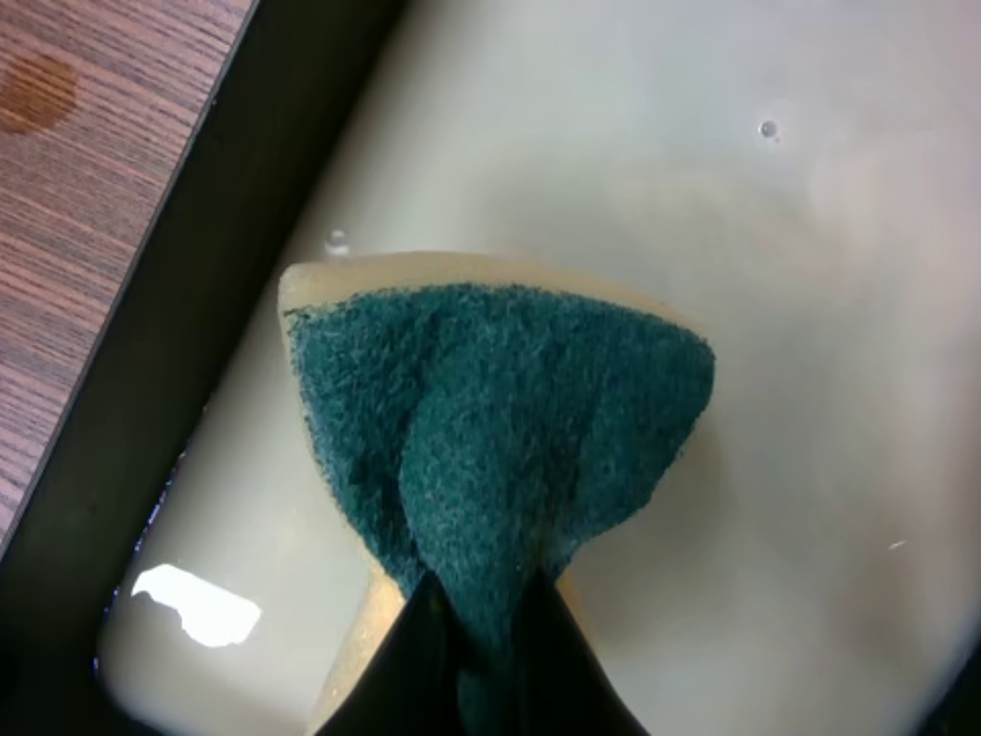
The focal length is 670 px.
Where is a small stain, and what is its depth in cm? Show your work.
Position in the image: (35, 95)
Edges: (34, 56), (34, 129)
Size in the image = 129 - 56 = 73 px
True size ≈ 1.6 cm
Distance from the camera = focal length · true size / size in the image = 670 · 1.6 / 73 = 14.7 cm
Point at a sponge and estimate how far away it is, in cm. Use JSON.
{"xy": [503, 385], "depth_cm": 9.1}
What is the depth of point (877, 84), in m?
0.134
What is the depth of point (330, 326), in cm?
8.8
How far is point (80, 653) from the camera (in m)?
0.145
